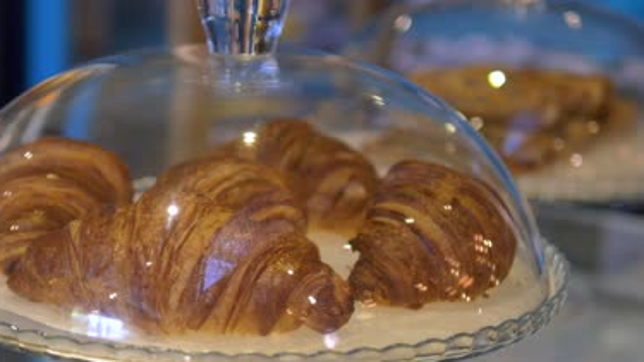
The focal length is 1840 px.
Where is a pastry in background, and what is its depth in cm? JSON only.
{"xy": [531, 108], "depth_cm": 129.3}
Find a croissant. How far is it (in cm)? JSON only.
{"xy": [194, 256], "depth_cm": 76.2}
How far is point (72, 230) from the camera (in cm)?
78.4
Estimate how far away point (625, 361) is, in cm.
110.5
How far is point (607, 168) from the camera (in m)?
1.246
